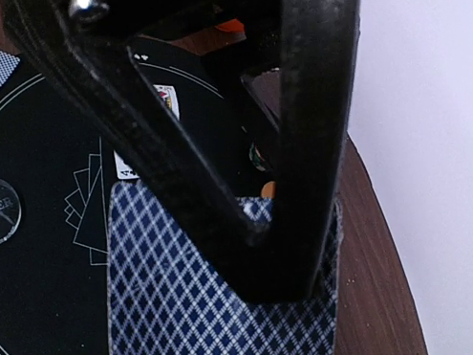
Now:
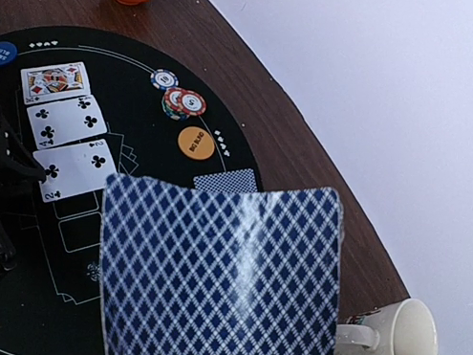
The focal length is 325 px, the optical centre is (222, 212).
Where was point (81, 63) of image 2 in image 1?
[172, 88]
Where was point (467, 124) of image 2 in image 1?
out of view
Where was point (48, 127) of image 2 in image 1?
hidden
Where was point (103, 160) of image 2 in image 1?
hidden
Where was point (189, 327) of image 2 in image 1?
moved
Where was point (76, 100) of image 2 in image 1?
hidden
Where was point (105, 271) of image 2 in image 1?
on the gripper
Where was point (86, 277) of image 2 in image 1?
hidden
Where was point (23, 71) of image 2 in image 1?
hidden
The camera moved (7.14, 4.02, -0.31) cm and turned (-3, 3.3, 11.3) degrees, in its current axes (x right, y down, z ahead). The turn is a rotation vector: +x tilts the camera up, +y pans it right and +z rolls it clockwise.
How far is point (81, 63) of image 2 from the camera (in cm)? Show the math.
In image 1: (172, 88)
Lens distortion: too large to triangulate
Depth ≈ 37.2 cm
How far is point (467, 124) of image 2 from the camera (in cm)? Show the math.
In image 1: out of view, so can't triangulate
Depth ≈ 34.4 cm
